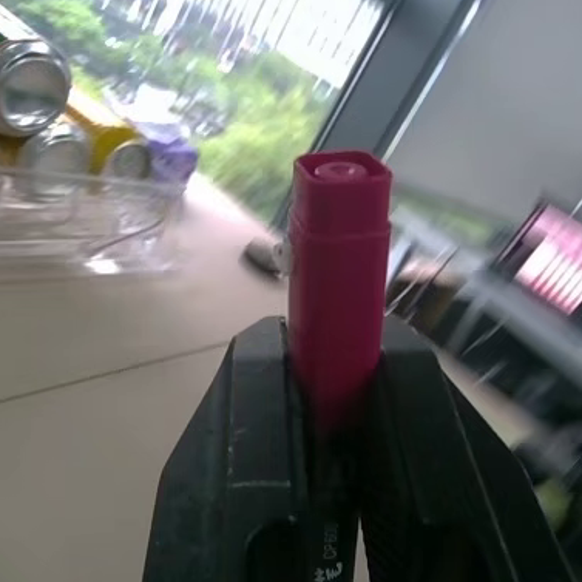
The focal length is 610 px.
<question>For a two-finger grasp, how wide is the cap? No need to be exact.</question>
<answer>11 millimeters</answer>
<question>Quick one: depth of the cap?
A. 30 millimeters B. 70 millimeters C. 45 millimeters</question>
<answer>B</answer>
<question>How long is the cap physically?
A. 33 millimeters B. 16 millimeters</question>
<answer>A</answer>
